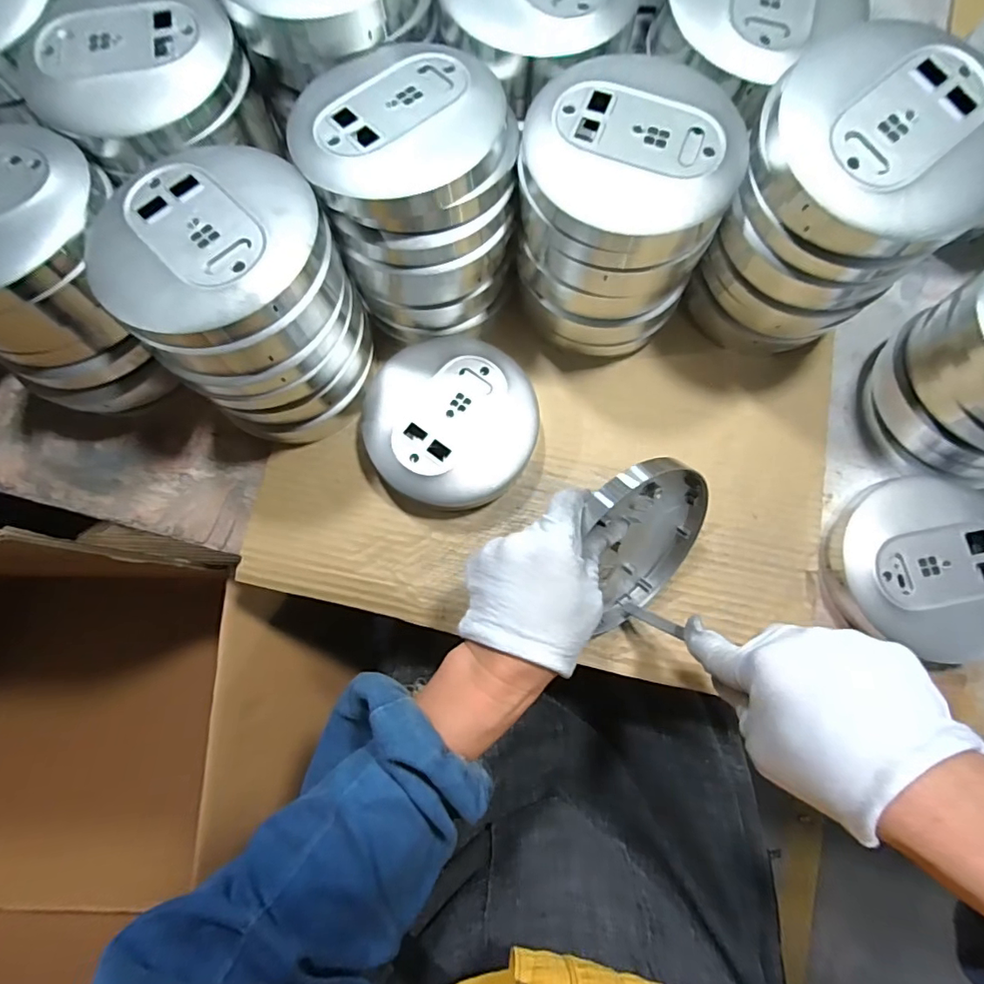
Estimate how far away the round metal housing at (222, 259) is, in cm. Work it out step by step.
Opposite edges: (85, 243), (328, 243)
Actual size: about 14.6 cm
Apparent size = 328 - 85 = 243 px
Focal length: about 510 px
Distance from the camera = focal length * actual size / apparent size = 510 * 14.6 / 243 = 30.6 cm
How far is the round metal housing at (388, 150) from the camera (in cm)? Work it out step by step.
Opposite edges: (286, 138), (518, 138)
Actual size: about 15.2 cm
Apparent size = 518 - 286 = 232 px
Distance from the camera = focal length * actual size / apparent size = 510 * 15.2 / 232 = 33.4 cm
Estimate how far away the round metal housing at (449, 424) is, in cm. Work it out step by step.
Opposite edges: (359, 425), (539, 425)
Actual size: about 14.6 cm
Apparent size = 539 - 359 = 180 px
Distance from the camera = focal length * actual size / apparent size = 510 * 14.6 / 180 = 41.4 cm
